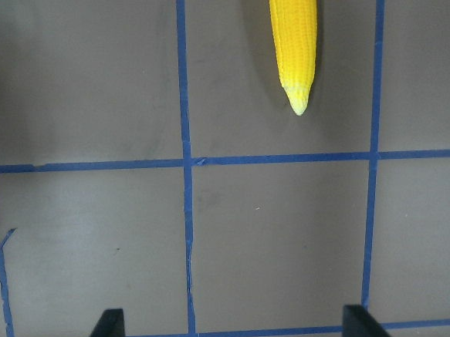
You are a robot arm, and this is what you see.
Prompt: Tell me the sideways distance I'd have to cover to line up with the corn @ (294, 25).
(a) left by 0.080 meters
(b) right by 0.080 meters
Response: b

Prompt: how far do the fingers have to go forward to get to the corn
(a) 0.239 meters
(b) 0.138 meters
Response: a

Prompt: Check the wrist cam and decide if the hand goes up or down to aim at the corn.
(a) down
(b) up
Response: b

